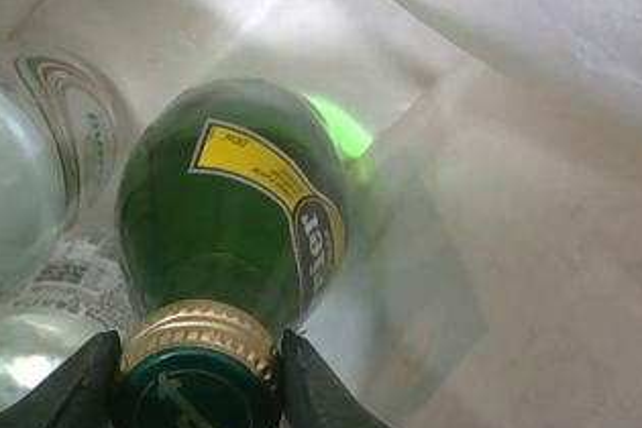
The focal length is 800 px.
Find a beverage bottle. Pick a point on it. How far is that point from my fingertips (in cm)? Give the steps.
Where the fingertips would meet: at (198, 351), depth ~ 14.9 cm
Beverage bottle: at (233, 196), depth ~ 17.9 cm
Forward = object depth - fingertip depth = 17.9 - 14.9 = 3.0 cm
Right of the fingertips ~ 0.7 cm
Down from the fingertips ~ -3.1 cm
Distance = sqrt(forward**2 + right**2 + down**2) = sqrt(3.0**2 + 0.7**2 + (-3.1)**2) = 4.4 cm
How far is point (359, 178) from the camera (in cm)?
28.5
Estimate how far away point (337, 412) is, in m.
0.102
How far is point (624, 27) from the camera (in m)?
0.075
